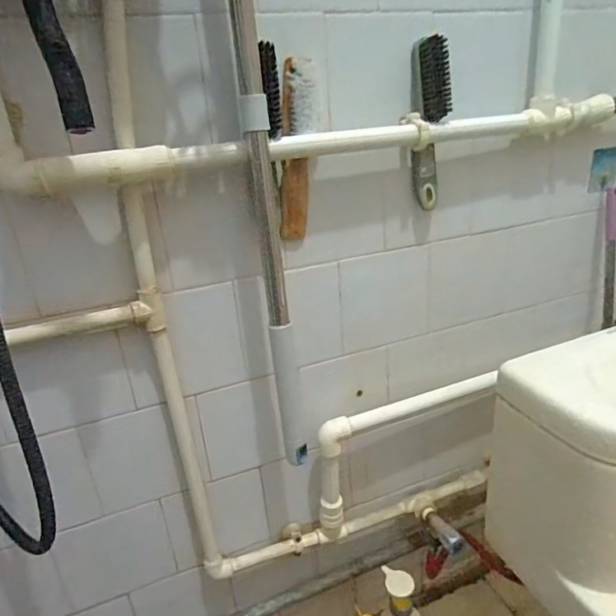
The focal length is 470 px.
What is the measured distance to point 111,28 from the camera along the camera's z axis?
1.531ft

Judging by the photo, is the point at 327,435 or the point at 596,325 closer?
the point at 327,435

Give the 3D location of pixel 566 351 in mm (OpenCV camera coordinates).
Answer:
(314, 53, 574)

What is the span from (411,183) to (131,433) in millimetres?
514

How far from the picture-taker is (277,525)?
76.9cm

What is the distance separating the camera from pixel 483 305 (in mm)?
787

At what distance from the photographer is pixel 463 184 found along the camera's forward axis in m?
0.699

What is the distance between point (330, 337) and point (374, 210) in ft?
0.633

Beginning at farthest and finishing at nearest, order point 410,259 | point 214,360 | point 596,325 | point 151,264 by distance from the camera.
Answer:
point 596,325
point 410,259
point 214,360
point 151,264

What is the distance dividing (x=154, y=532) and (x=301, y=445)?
0.270 m

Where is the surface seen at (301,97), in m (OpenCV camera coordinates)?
(-0.007, -0.244, 0.548)

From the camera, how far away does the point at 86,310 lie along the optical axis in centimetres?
55.3

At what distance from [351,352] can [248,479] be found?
0.251m

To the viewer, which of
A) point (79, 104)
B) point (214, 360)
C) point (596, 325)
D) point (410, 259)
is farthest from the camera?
point (596, 325)

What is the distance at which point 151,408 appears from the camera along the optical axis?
24.75 inches

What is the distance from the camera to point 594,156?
785 mm

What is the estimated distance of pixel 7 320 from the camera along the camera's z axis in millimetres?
513

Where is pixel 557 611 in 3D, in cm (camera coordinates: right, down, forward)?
(29.8, 36.2, 56.2)

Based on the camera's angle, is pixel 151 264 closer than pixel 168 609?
Yes

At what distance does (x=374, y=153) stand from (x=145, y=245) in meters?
0.320

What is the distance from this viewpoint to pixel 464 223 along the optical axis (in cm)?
72.1

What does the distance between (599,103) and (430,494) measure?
26.71 inches

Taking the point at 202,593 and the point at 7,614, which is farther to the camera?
the point at 202,593
